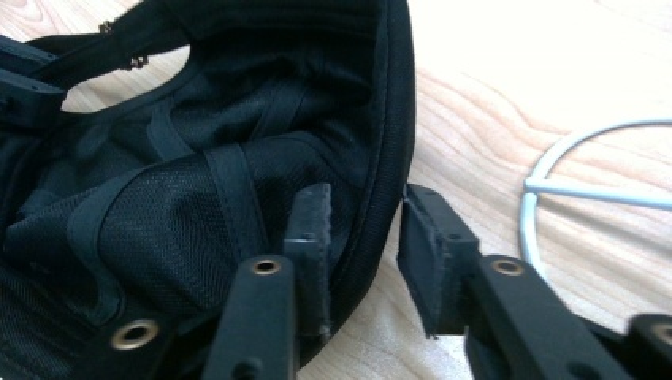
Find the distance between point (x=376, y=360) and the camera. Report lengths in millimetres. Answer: roughly 122 mm
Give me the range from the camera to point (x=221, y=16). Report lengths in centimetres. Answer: roughly 16.0 cm
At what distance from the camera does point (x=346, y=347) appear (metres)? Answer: roughly 0.125 m
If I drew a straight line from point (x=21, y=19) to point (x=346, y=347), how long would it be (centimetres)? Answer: roughly 36.9 cm
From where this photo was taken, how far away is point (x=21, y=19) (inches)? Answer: roughly 11.3 in
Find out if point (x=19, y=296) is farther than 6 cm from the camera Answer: yes
